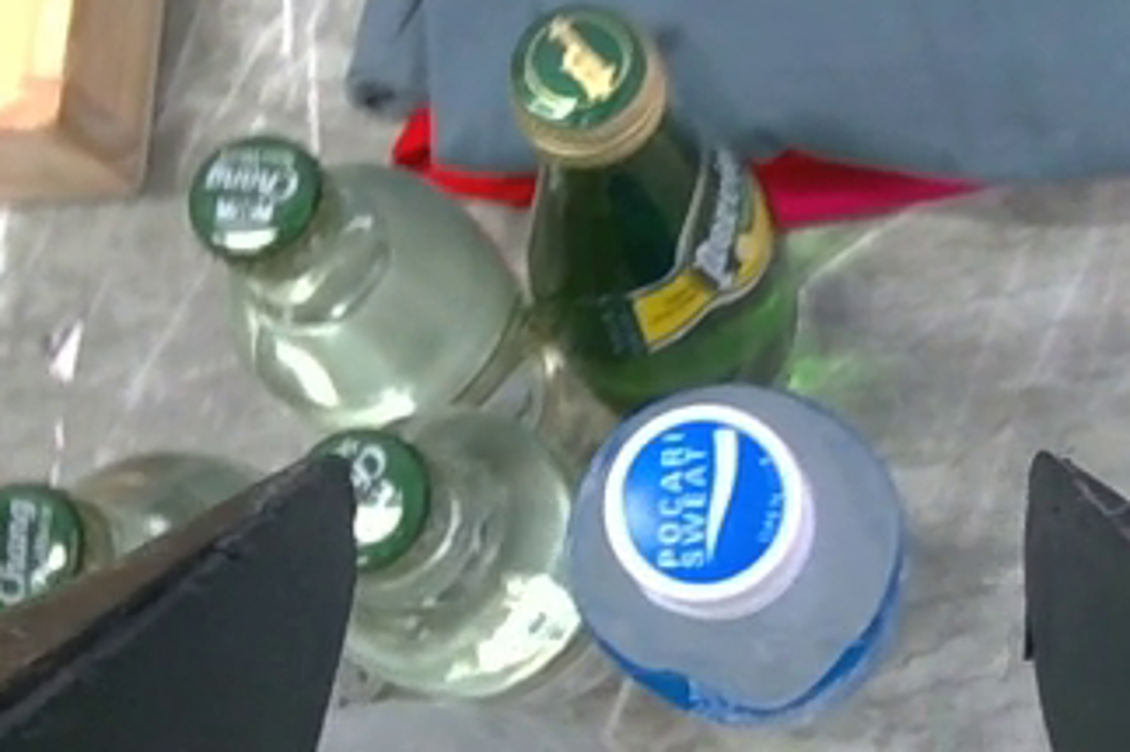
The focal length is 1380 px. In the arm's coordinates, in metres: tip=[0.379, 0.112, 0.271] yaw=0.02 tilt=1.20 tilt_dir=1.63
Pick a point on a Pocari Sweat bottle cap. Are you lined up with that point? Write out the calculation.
Pocari Sweat bottle cap: pixel (708, 498)
Spot straight below the gripper: (735, 568)
Error right in the image ≈ -0.004 m
Error up in the image ≈ 0.010 m
Image right, in the arm's axes = (cos(yaw), sin(yaw)) = (cos(0.02), sin(0.02)) = (1.000, 0.020)
Image up, in the arm's axes = (-sin(yaw), cos(yaw)) = (-0.020, 1.000)
Move = error right × image right + error up × image up = -0.004 × (1.000, 0.020) + 0.010 × (-0.020, 1.000) = (-0.004, 0.010) m
Goal = tip + move = (0.379, 0.112) + (-0.004, 0.010) = (0.375, 0.122) m
Length of the move = √((-0.004)² + 0.010²) = 0.011 m
Lined up (within 0.02 m)? 0.011 < 0.02, so yes
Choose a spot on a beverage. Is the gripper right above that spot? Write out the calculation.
Beverage: pixel (659, 278)
Spot straight below the gripper: (735, 568)
Error right in the image ≈ -0.026 m
Error up in the image ≈ 0.075 m
Image right, in the arm's axes = (cos(yaw), sin(yaw)) = (cos(0.02), sin(0.02)) = (1.000, 0.020)
Image up, in the arm's axes = (-sin(yaw), cos(yaw)) = (-0.020, 1.000)
Move = error right × image right + error up × image up = -0.026 × (1.000, 0.020) + 0.075 × (-0.020, 1.000) = (-0.028, 0.074) m
Goal = tip + move = (0.379, 0.112) + (-0.028, 0.074) = (0.351, 0.186) m
Length of the move = √((-0.028)² + 0.074²) = 0.079 m
Lined up (within 0.02 m)? 0.079 ≥ 0.02, so no
